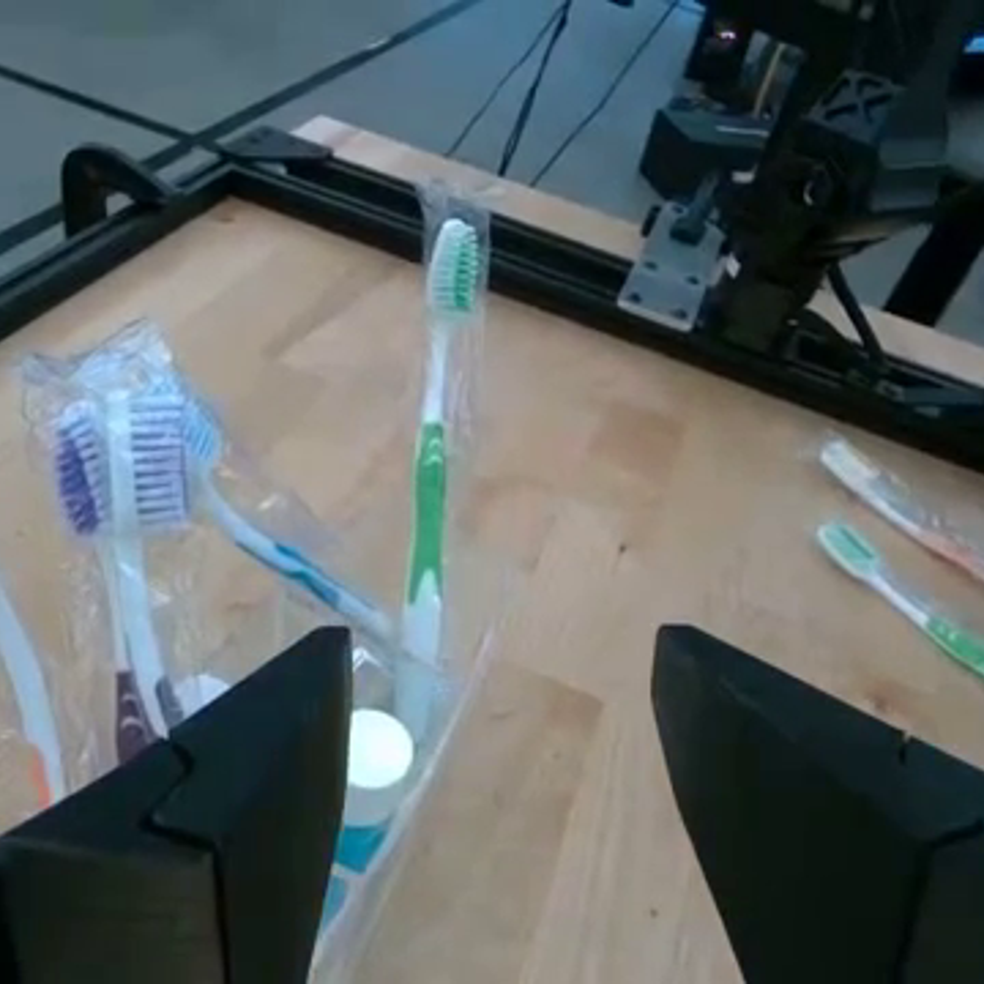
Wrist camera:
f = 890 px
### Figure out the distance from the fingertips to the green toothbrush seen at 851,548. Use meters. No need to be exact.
~0.40 m.

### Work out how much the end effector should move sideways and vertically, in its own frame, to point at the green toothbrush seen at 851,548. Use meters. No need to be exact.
Right by 0.21 m and down by 0.12 m.

